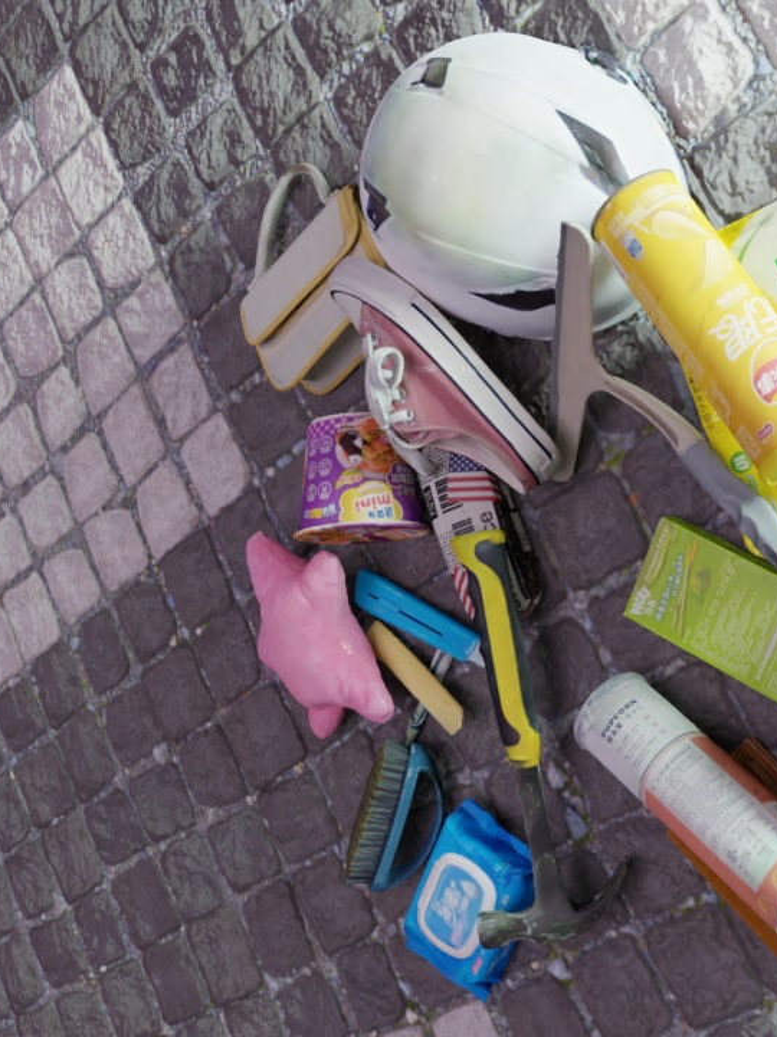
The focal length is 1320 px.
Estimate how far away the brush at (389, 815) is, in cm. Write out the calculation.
Edge pixels: (421, 744), (373, 891)
Real size parallel to the image plane ≈ 13.3 cm
Apparent size = √((421 - 373)² + (891 - 744)²) = 155 px
Distance = focal length · real size / apparent size = 1320 · 13.3 / 155 = 113.3 cm
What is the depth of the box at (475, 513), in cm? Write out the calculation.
Edge pixels: (469, 459), (520, 615)
Real size parallel to the image plane ≈ 13.4 cm
Apparent size = √((520 - 469)² + (615 - 459)²) = 164 px
Distance = focal length · real size / apparent size = 1320 · 13.4 / 164 = 107.9 cm
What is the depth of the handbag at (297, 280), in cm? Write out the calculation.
Edge pixels: (319, 171), (273, 388)
Real size parallel to the image plane ≈ 19.3 cm
Apparent size = √((319 - 273)² + (388 - 171)²) = 222 px
Distance = focal length · real size / apparent size = 1320 · 19.3 / 222 = 114.8 cm
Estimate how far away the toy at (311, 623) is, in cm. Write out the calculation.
Edge pixels: (257, 532), (331, 733)
Real size parallel to the image plane ≈ 18.8 cm
Apparent size = √((331 - 257)² + (733 - 532)²) = 214 px
Distance = focal length · real size / apparent size = 1320 · 18.8 / 214 = 116.0 cm
